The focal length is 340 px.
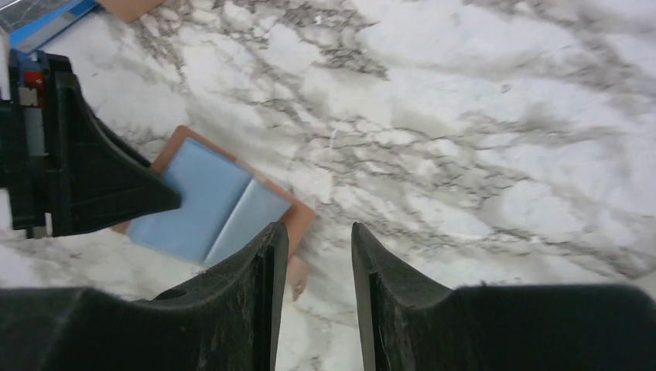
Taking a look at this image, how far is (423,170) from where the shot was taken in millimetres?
296

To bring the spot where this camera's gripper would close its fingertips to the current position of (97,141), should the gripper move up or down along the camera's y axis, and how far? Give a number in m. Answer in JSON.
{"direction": "up", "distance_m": 0.048}

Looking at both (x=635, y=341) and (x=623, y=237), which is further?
(x=623, y=237)

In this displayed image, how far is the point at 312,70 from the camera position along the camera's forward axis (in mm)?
319

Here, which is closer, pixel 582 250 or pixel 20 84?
pixel 20 84

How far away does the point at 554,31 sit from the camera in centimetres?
29.4

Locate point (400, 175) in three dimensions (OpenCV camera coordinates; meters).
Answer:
(0.062, -0.010, 0.298)

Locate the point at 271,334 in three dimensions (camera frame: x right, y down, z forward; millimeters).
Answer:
(-19, 46, 106)

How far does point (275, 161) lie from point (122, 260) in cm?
18.0

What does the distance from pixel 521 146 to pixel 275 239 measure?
0.839 feet

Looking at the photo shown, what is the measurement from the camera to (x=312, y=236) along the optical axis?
0.992 ft

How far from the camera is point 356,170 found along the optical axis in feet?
0.996

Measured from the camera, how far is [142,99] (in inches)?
13.35

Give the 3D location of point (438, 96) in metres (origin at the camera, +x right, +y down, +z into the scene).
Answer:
(0.097, -0.082, 0.301)

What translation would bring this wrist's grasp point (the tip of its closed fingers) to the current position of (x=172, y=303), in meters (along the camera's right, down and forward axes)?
(-0.024, 0.003, -0.087)

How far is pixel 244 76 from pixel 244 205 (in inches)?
5.06

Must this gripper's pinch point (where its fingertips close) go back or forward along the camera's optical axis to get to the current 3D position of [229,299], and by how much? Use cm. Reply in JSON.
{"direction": "back", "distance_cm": 8.1}

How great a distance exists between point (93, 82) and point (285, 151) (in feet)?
0.734

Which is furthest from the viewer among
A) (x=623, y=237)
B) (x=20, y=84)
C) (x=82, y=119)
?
(x=623, y=237)

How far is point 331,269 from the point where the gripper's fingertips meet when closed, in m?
0.158

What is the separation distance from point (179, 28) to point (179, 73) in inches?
1.91

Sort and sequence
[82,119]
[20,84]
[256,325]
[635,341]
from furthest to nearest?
[82,119] → [20,84] → [256,325] → [635,341]

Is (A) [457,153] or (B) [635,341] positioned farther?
(A) [457,153]

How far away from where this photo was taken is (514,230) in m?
0.281

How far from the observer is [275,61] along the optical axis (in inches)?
12.78

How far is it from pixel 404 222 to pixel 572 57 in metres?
0.206

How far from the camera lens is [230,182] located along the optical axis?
0.962 ft
